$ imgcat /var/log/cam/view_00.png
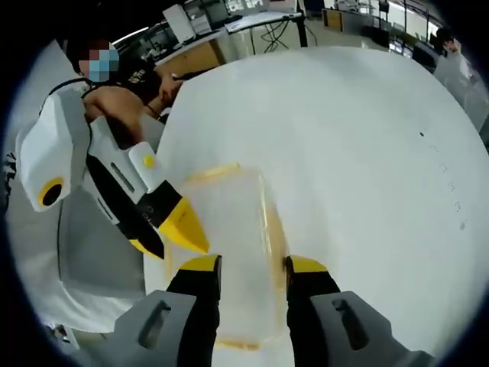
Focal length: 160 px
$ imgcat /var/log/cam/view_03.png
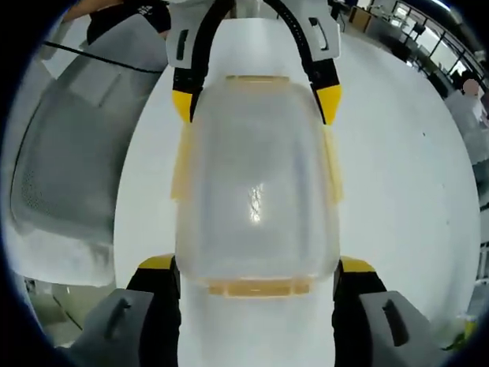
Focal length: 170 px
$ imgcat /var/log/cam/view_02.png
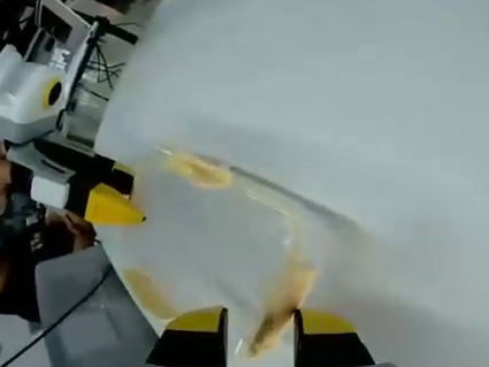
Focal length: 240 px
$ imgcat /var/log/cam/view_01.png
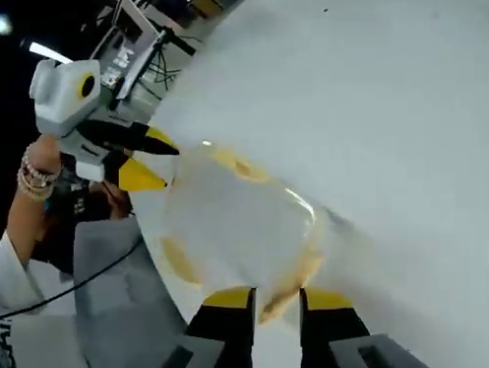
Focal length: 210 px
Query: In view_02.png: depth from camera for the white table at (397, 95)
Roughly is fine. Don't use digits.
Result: fifteen centimetres
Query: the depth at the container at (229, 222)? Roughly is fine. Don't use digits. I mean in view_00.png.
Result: twenty-two centimetres
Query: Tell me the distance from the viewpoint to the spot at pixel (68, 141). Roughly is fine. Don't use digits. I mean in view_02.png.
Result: twenty centimetres
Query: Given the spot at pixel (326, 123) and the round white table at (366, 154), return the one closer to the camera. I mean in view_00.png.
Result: the round white table at (366, 154)
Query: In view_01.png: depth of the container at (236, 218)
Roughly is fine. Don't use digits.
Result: twenty-five centimetres
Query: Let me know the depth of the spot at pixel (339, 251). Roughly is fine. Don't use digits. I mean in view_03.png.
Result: fifteen centimetres
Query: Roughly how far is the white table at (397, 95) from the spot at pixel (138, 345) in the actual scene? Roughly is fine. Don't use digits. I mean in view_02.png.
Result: forty-three centimetres
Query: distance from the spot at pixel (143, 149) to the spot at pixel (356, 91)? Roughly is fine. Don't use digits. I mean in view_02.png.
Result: thirty-three centimetres
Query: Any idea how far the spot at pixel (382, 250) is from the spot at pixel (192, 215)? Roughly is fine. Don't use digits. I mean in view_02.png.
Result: twenty centimetres
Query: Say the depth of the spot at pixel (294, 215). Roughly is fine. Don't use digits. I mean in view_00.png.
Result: twenty centimetres
